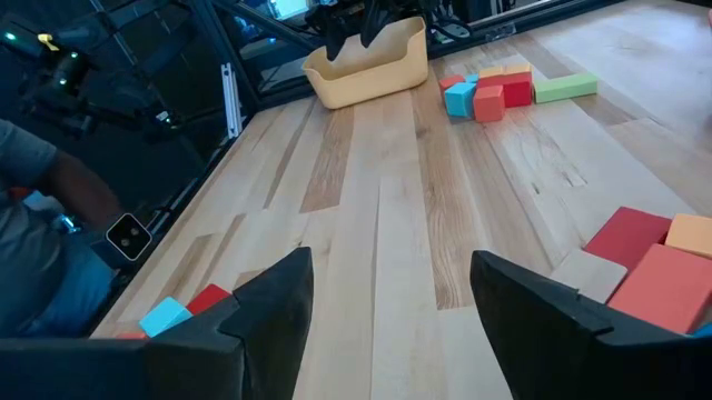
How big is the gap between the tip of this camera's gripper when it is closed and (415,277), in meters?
0.166

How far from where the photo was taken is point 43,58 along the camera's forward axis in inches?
27.69

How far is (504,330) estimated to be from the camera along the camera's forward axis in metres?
0.085

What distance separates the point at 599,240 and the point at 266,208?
0.326 meters

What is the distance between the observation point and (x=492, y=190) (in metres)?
0.321

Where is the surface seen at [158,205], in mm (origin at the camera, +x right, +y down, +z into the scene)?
(-275, 4, 486)

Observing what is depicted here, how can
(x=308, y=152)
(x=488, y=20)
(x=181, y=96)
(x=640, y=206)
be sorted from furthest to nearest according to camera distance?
(x=181, y=96), (x=488, y=20), (x=308, y=152), (x=640, y=206)

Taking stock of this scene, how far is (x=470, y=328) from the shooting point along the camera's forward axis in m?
0.222

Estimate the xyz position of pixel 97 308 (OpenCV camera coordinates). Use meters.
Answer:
(-0.268, 0.108, 0.362)

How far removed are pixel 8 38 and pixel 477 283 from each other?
952mm

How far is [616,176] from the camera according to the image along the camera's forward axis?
0.287 meters

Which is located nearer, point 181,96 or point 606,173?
point 606,173

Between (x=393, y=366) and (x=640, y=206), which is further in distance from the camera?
(x=640, y=206)

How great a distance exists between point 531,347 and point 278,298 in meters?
0.053

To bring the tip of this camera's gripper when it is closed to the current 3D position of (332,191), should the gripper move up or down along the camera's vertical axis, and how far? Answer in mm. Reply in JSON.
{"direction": "up", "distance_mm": 30}

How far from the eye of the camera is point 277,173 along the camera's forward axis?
0.487 meters

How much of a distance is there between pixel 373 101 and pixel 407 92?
58 millimetres

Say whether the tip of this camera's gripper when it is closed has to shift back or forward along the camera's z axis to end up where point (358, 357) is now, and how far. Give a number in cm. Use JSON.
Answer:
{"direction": "forward", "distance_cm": 12.0}

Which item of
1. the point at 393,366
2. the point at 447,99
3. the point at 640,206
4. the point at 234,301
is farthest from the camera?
the point at 447,99

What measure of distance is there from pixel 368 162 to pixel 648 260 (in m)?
0.292

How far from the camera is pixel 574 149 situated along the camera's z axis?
332 millimetres

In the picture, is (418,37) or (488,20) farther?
(488,20)

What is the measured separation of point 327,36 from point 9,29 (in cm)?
61.6

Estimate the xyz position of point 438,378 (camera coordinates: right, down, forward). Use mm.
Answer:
(44, 100, 203)

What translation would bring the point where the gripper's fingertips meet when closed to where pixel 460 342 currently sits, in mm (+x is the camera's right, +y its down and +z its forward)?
(49, 66, 107)

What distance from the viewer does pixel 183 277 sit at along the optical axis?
14.12 inches

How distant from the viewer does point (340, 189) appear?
0.401 meters
